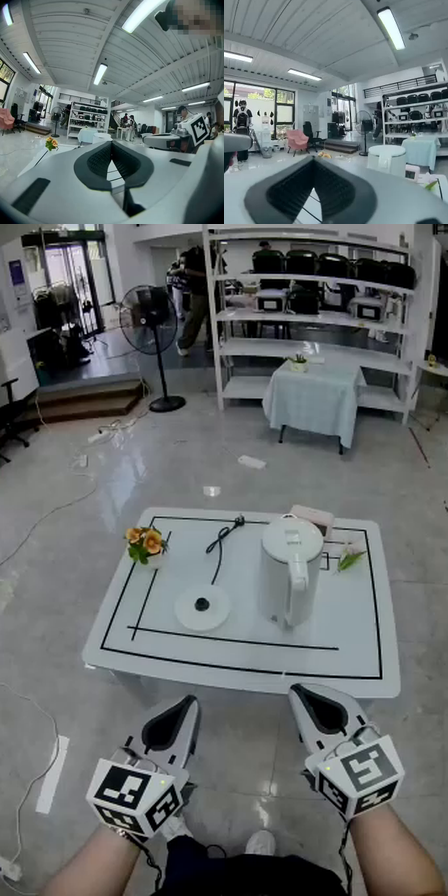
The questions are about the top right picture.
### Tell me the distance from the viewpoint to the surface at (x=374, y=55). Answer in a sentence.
Measured from the camera, the surface at (x=374, y=55) is 2.78 meters away.

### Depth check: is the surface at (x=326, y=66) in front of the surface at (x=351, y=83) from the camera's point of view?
Yep

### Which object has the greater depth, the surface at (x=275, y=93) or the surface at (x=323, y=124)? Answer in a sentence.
Of the surface at (x=275, y=93) and the surface at (x=323, y=124), the one farther from the camera is the surface at (x=323, y=124).

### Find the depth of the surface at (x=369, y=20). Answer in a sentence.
In camera coordinates, the surface at (x=369, y=20) has a depth of 1.45 meters.

